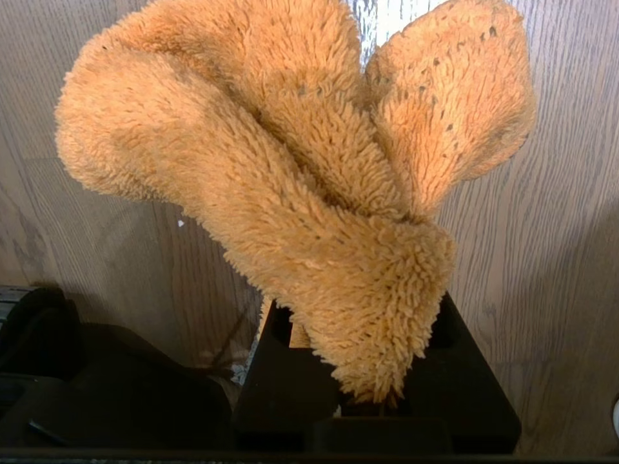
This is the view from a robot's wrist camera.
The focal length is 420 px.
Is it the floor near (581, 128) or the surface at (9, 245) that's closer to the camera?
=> Of the two, the floor near (581, 128) and the surface at (9, 245), the one nearest the camera is the floor near (581, 128).
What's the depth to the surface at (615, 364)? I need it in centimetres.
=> The camera is separated from the surface at (615, 364) by 53.7 cm.
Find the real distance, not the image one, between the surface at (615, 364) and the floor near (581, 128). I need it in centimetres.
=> A straight line from the surface at (615, 364) to the floor near (581, 128) would be 33.7 cm long.
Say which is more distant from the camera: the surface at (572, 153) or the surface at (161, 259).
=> Looking at the surface at (572, 153) and the surface at (161, 259), the one further back is the surface at (161, 259).
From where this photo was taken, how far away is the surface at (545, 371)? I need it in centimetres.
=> The surface at (545, 371) lies at roughly 54.4 cm from the camera.
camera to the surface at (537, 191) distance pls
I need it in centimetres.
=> The image puts the surface at (537, 191) at a depth of 43.5 cm.
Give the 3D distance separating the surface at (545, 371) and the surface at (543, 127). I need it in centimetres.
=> The surface at (545, 371) and the surface at (543, 127) sit about 33.2 cm from each other.
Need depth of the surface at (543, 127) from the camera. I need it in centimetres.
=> The depth of the surface at (543, 127) is 40.6 cm.
